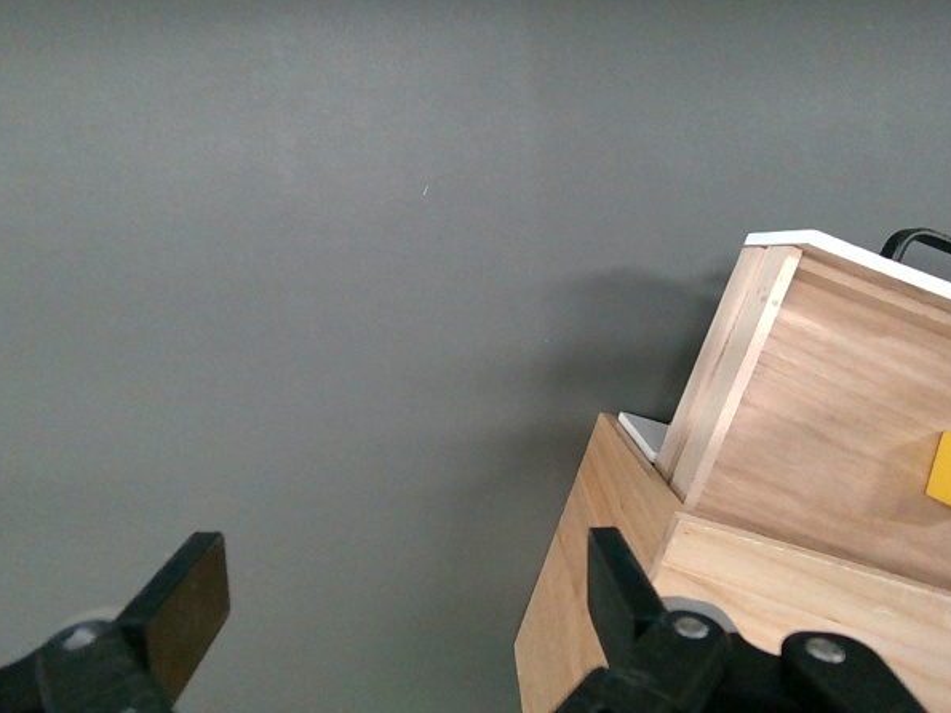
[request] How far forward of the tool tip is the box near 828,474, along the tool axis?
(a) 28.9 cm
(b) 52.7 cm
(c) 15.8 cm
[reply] a
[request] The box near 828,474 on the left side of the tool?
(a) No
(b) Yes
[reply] a
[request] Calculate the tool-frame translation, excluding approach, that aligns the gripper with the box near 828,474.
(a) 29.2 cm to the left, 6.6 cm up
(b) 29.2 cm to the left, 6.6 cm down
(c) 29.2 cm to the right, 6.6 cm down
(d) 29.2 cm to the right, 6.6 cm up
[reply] c
